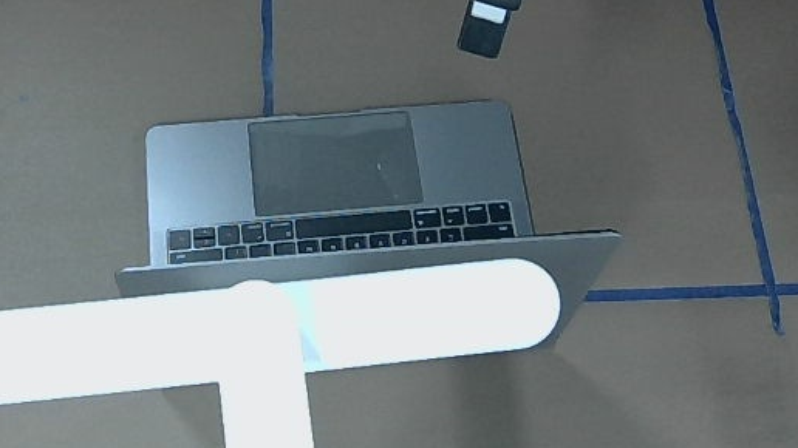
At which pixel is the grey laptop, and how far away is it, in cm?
(240, 201), 86.1 cm
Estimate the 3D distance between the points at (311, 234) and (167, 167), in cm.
13.1
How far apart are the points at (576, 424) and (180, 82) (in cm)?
42.9
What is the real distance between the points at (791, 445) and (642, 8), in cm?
39.5
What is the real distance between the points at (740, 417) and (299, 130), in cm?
41.2
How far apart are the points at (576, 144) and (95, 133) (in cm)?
40.5
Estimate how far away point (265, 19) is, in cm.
94.2
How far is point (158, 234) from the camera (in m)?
0.845
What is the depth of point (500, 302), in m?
0.482
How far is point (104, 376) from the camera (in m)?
0.468
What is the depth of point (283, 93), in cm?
91.4
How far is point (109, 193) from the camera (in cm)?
87.4
